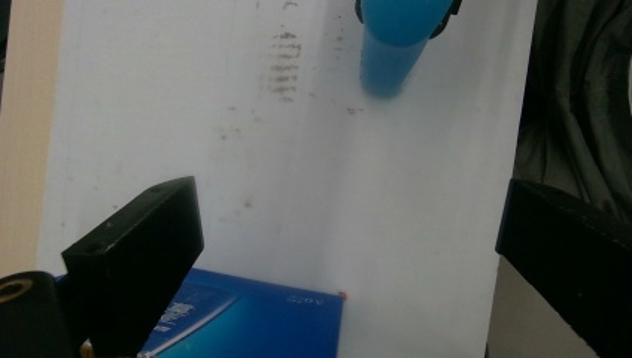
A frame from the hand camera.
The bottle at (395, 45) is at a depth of 8 in.
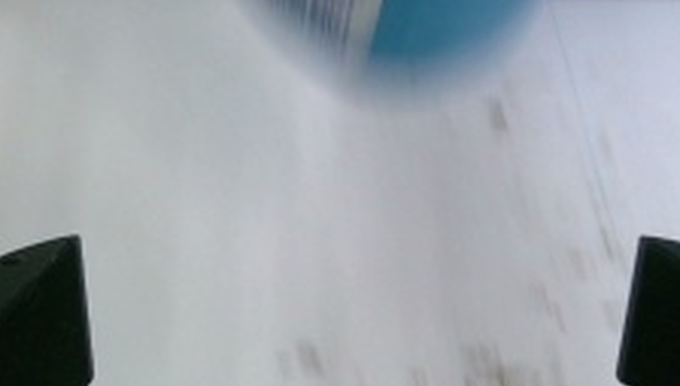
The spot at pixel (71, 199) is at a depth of 11 in.
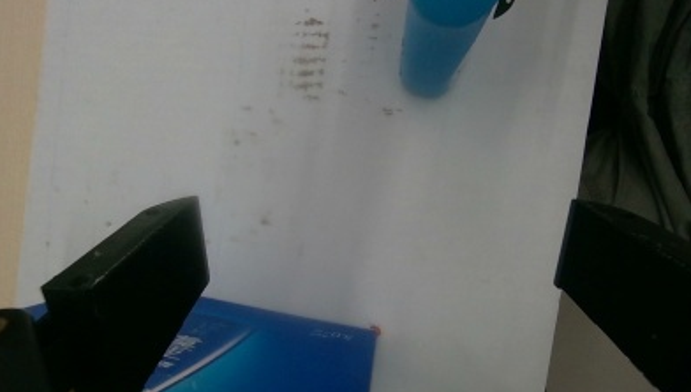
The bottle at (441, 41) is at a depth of 8 in.
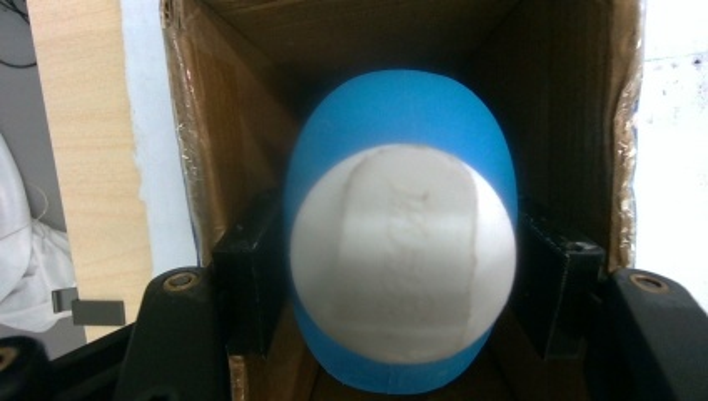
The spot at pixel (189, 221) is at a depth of 10 in.
